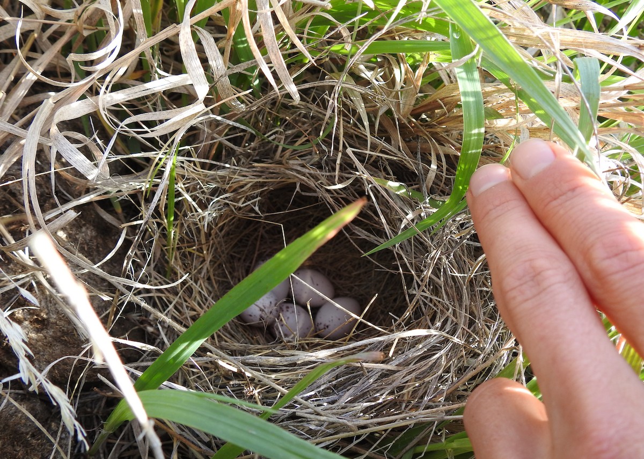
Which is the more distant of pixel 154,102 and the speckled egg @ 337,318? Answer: The speckled egg @ 337,318 is the farther one.
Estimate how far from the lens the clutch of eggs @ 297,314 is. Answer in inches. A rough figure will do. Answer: I'd say 9 in.
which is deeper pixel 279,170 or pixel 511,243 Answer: The more distant is pixel 279,170.
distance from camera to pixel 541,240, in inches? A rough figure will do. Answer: Approximately 5 in.
